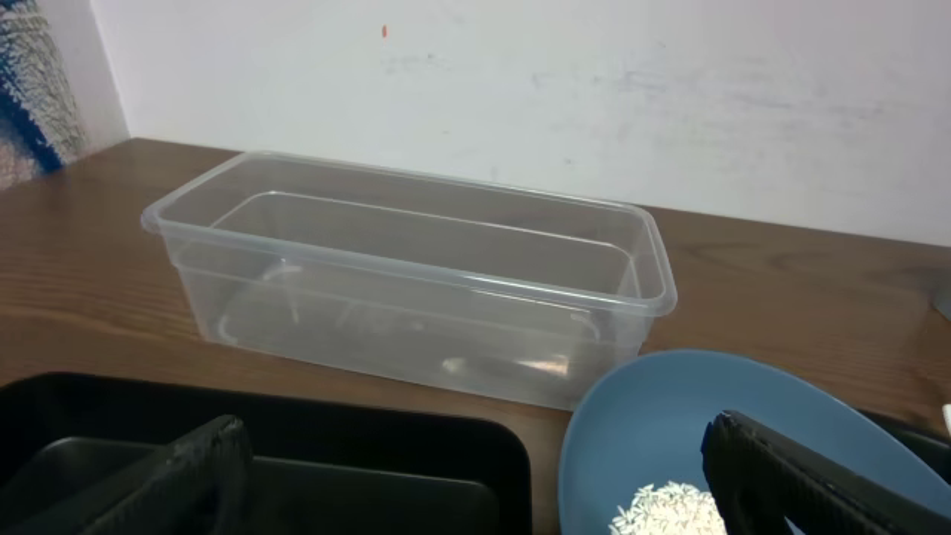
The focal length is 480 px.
the blue bowl located at (670, 431) left/right of gripper: right
the blue bowl located at (670, 431) approach-axis distance ahead of gripper: 13 centimeters
